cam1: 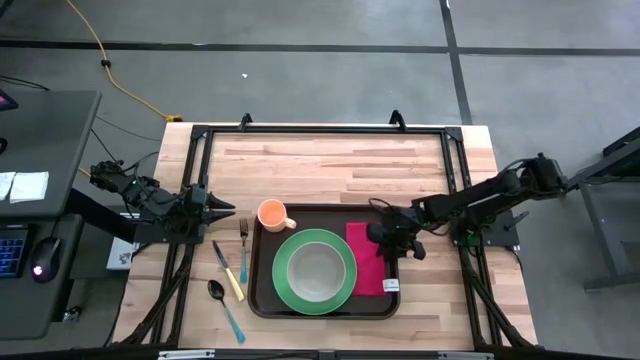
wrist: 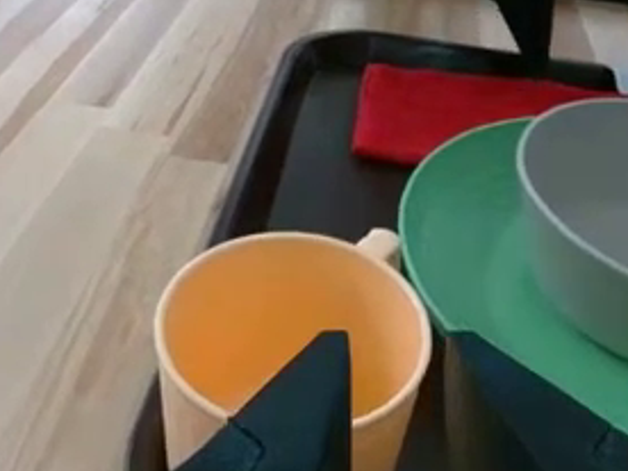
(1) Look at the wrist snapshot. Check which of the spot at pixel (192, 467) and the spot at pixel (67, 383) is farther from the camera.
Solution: spot at pixel (67, 383)
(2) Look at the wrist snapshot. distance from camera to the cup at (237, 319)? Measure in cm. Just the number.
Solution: 26.9
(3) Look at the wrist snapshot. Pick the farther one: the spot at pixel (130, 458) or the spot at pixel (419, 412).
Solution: spot at pixel (419, 412)
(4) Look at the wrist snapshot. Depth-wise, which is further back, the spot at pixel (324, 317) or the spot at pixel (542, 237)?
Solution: spot at pixel (542, 237)
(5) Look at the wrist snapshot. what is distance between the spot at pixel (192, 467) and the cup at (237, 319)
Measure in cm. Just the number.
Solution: 20.3
